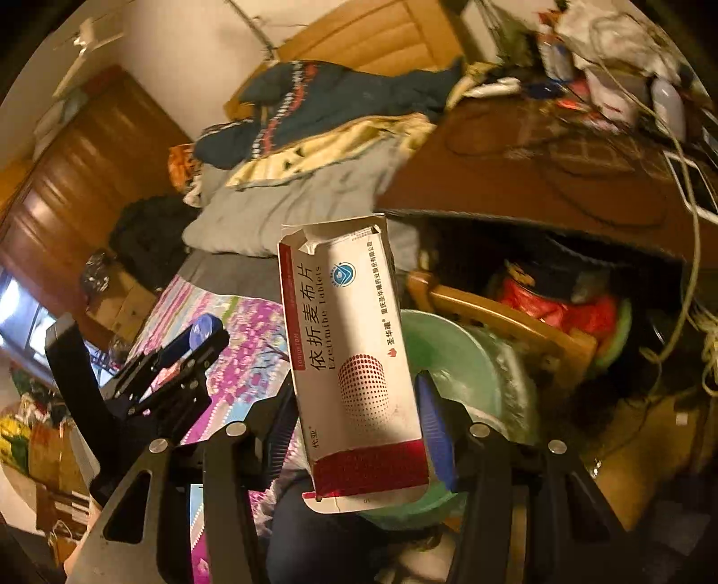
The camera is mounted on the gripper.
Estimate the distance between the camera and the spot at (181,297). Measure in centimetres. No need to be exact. 104 cm.
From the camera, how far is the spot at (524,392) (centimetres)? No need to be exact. 22 cm.
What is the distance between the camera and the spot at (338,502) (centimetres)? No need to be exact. 10 cm.
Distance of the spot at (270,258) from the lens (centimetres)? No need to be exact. 74 cm.
